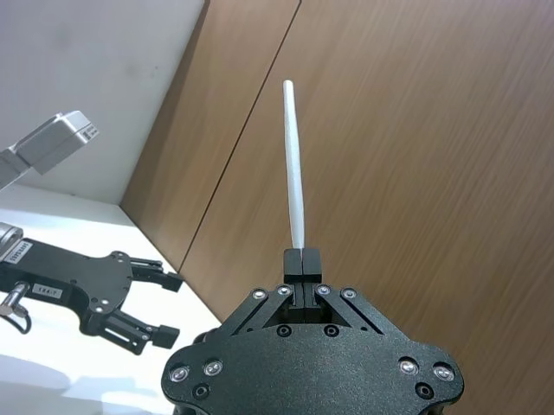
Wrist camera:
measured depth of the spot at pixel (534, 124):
14.4in.
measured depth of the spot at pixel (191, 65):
34.9in.
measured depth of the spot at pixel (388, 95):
19.3in.
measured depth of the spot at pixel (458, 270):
15.1in.
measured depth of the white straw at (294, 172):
7.7in.
